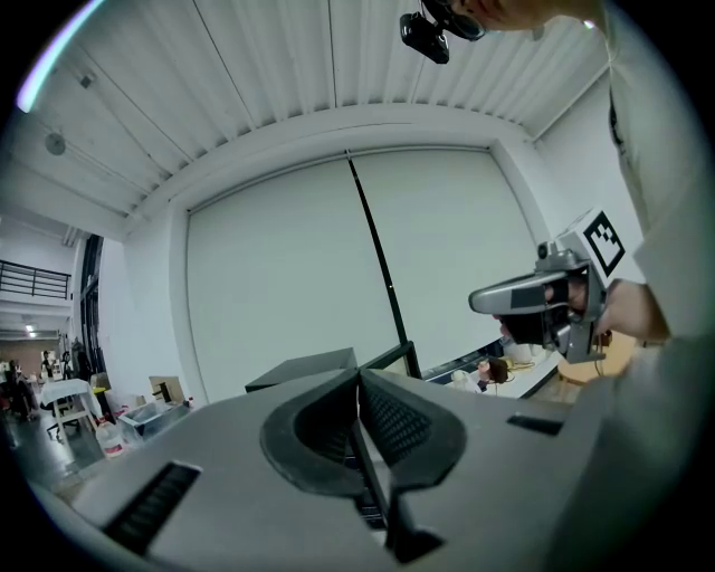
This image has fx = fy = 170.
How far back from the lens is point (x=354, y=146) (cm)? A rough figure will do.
~132 centimeters
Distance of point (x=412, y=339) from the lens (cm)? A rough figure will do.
~121 centimeters
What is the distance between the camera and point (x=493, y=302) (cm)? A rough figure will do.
~14 centimeters
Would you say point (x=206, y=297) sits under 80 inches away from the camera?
yes
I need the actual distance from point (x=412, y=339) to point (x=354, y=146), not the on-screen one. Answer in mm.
~1770 millimeters
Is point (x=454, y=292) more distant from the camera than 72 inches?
no
